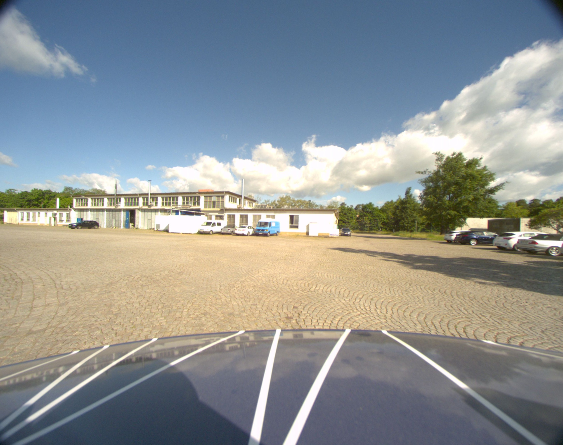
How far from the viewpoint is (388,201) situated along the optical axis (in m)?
75.6

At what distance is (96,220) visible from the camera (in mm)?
45810

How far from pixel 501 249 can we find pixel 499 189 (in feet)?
38.4

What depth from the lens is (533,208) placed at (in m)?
65.4

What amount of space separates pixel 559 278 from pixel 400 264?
17.0 feet

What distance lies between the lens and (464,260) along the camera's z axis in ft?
41.2

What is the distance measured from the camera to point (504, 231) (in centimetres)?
4215

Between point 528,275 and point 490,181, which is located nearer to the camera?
point 528,275

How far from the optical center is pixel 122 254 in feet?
32.7

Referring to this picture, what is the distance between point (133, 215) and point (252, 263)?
164ft

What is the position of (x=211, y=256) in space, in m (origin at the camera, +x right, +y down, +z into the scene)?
(-3.40, 1.67, 9.91)

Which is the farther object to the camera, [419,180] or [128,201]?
[419,180]

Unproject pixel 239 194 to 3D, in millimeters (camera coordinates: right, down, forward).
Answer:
(-8064, -5320, 39226)

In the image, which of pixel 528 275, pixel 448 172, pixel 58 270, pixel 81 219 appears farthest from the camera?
pixel 81 219

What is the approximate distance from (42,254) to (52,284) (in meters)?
6.62

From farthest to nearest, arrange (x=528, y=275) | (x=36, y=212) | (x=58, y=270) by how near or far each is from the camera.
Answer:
1. (x=36, y=212)
2. (x=528, y=275)
3. (x=58, y=270)

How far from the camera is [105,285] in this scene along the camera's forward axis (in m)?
5.29

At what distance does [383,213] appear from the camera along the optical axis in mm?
75508

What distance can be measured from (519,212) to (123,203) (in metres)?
108

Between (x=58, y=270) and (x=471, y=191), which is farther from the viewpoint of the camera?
(x=471, y=191)

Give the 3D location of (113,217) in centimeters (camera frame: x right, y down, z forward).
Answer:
(-3662, -107, 4441)

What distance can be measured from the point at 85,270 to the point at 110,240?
505 inches

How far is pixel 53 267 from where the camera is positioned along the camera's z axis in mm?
7210
